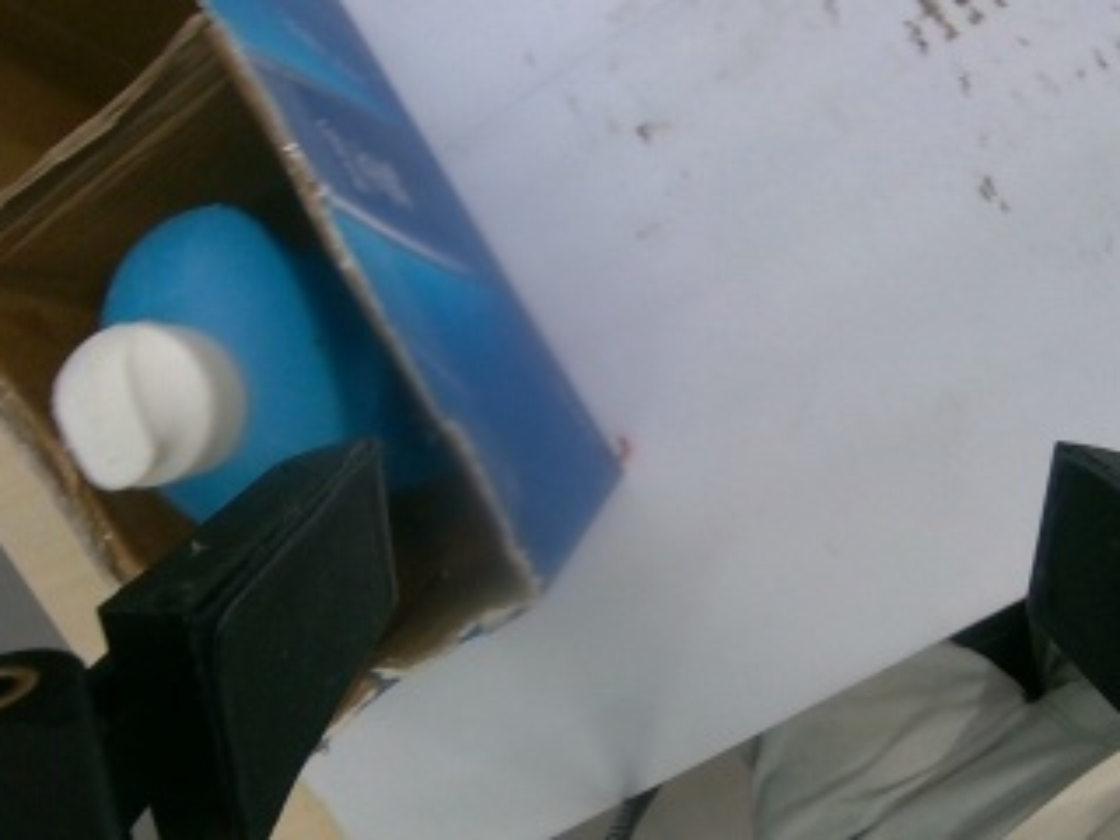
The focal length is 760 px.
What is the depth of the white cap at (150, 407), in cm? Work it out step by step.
Physical span ≈ 3.2 cm
Endpoints: (150, 323), (150, 488)
Span in the image = 488 - 323 = 165 px
Distance = focal length * physical span / span in the image = 760 * 3.2 / 165 = 14.7 cm
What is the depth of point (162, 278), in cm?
17.3
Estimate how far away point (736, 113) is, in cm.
31.5
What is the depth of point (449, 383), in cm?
18.8
